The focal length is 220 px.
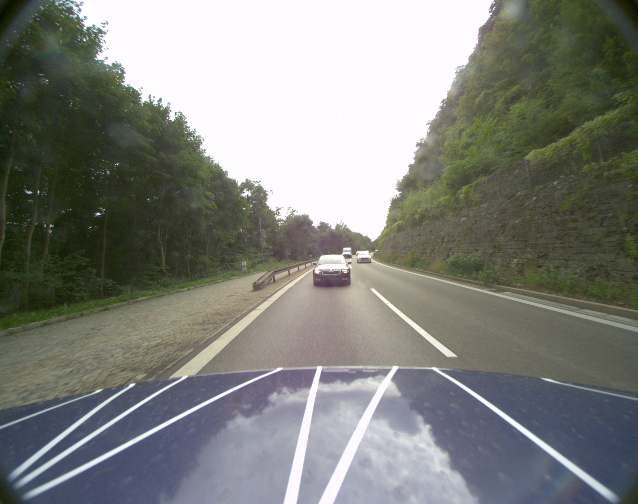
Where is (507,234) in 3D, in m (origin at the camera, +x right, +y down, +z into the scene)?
(8.10, -0.86, 9.71)

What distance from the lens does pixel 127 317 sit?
812 centimetres

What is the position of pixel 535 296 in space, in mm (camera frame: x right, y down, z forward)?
(6835, 1328, 7128)

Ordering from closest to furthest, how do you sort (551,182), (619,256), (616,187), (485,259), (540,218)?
1. (619,256)
2. (616,187)
3. (540,218)
4. (551,182)
5. (485,259)

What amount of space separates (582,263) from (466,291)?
10.4 feet

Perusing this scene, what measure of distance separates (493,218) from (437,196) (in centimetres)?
1154

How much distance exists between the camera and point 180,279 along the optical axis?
19.2 m

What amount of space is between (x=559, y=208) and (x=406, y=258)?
15.6 metres

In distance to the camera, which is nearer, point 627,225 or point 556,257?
point 627,225

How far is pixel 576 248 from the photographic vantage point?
6832mm

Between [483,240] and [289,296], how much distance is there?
9.95 metres

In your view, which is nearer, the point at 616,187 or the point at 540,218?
the point at 616,187

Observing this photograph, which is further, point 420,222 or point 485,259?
point 420,222

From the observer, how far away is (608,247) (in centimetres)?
605

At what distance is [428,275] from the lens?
14.2 meters

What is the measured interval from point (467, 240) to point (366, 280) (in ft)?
19.9

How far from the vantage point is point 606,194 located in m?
6.38

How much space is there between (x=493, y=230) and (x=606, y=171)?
4.12 metres

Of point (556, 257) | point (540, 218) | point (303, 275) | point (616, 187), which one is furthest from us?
point (303, 275)

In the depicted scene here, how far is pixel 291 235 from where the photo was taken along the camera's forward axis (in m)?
59.4

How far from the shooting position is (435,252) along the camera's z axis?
53.1ft

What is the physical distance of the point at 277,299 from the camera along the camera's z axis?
8.22 m

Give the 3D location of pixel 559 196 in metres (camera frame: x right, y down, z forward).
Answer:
(8.29, -2.03, 7.76)
